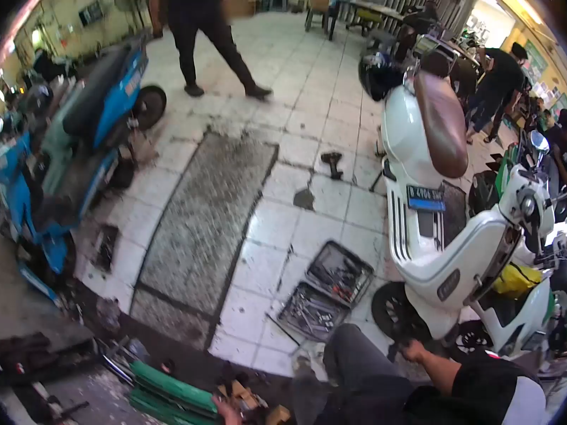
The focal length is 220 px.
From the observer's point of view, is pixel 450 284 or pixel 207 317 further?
pixel 207 317

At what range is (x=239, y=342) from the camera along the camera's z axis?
1.087 metres

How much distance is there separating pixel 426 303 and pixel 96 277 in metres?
1.972

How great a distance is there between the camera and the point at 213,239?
50.66 inches

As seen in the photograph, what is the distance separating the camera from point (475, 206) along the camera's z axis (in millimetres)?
1355

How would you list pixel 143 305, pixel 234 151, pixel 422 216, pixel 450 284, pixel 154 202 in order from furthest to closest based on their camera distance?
1. pixel 234 151
2. pixel 154 202
3. pixel 143 305
4. pixel 422 216
5. pixel 450 284

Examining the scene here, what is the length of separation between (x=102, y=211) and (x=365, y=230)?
1947 mm

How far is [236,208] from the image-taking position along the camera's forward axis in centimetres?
135.1

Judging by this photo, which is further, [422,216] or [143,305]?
[143,305]

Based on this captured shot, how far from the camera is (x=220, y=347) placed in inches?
42.34

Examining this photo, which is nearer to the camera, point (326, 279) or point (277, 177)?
point (326, 279)

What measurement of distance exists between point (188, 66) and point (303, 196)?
1.557m

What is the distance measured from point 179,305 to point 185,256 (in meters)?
0.317

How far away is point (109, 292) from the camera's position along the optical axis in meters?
1.075

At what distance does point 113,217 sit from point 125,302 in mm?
627

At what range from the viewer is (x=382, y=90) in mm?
1056

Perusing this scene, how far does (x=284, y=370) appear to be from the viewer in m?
1.026

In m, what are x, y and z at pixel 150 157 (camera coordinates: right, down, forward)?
(-1.015, -0.436, 1.406)

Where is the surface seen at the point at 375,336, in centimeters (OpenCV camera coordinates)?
(58.8, 77.4, 112.2)

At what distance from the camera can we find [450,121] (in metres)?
0.750

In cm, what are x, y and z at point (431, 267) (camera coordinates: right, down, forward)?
(52.2, 18.9, 62.1)

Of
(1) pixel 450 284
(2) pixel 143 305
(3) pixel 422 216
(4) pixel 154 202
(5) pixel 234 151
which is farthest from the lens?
(5) pixel 234 151

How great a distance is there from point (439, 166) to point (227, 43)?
1.660 m
